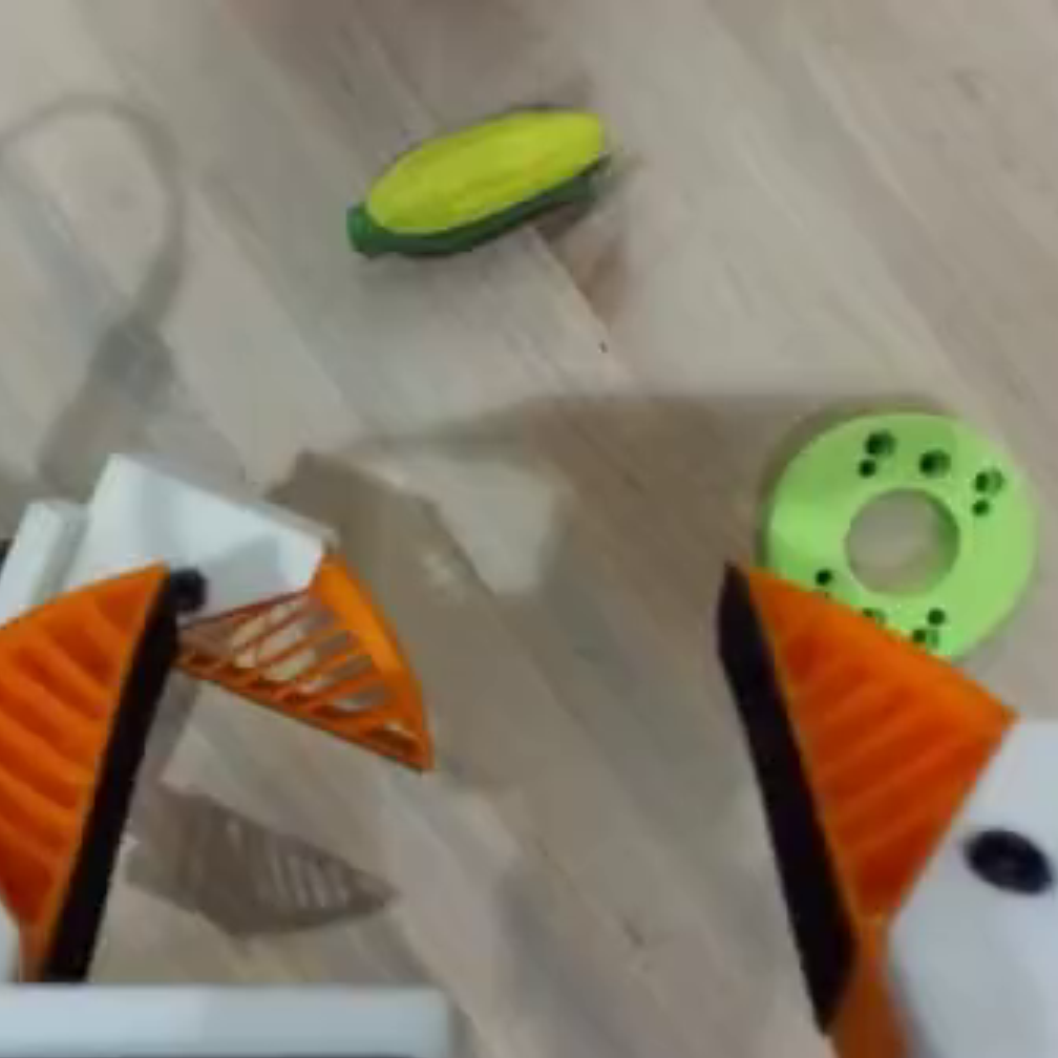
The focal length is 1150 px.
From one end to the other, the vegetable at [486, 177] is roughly 9.5 centimeters.
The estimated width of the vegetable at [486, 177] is 3.8 centimeters.
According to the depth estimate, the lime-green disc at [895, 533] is 41.3 centimeters from the camera.
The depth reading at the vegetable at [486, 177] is 39.0 centimeters.
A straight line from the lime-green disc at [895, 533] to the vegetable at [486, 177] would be 19.2 centimeters long.
